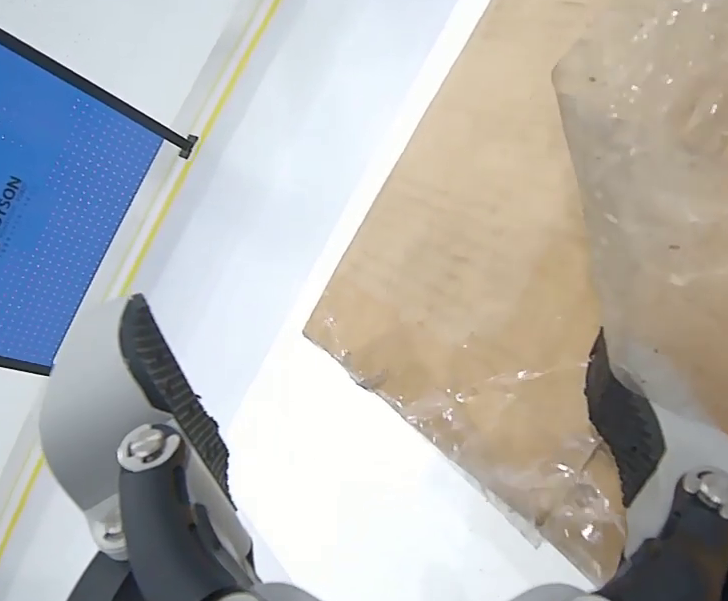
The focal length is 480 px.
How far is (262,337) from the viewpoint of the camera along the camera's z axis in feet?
5.582

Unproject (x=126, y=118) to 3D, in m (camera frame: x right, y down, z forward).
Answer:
(-1.196, -0.917, 2.527)

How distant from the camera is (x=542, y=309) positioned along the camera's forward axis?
13.6 centimetres

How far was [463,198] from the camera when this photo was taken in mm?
165

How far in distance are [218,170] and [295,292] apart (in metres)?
1.024

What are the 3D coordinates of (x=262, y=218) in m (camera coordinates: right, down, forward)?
(-0.399, -0.324, 1.957)

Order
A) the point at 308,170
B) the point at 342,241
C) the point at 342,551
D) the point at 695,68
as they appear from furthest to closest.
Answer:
the point at 308,170
the point at 342,241
the point at 342,551
the point at 695,68

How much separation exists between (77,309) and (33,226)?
47.0 centimetres

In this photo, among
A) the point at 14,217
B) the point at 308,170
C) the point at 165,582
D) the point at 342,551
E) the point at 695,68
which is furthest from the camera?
the point at 14,217

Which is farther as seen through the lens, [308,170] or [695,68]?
[308,170]

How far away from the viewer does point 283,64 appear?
7.520 feet

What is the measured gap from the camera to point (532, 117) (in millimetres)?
158

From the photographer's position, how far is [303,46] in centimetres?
222.4

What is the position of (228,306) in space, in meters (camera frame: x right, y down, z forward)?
(-0.519, 0.024, 1.905)

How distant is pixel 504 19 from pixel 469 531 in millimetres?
272

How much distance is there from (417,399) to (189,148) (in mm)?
2814

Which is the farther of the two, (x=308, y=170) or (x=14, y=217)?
(x=14, y=217)

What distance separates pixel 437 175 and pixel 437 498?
0.221m

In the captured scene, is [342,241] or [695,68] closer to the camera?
[695,68]

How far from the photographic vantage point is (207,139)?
258.3 centimetres

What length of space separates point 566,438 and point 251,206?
6.674 feet

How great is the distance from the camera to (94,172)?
252.5 centimetres

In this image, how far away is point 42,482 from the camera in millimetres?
2554
